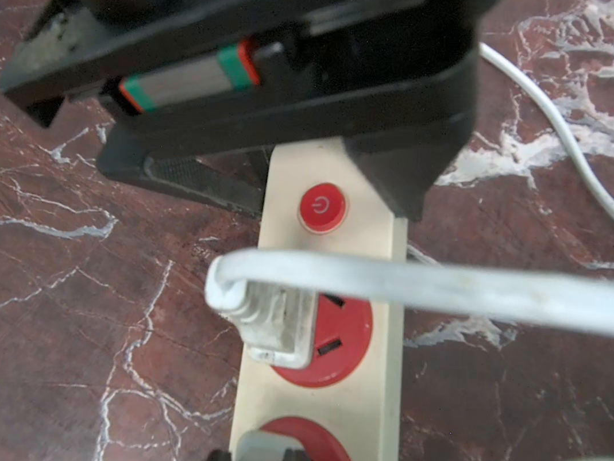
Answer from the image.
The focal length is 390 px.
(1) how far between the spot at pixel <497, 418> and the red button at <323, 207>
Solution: 3.8 inches
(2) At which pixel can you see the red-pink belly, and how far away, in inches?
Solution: This photo doesn't show any red-pink belly.
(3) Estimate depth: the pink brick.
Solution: I'd need a view that shows the pink brick, and this one doesn't.
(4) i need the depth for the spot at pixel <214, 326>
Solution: 5.9 inches
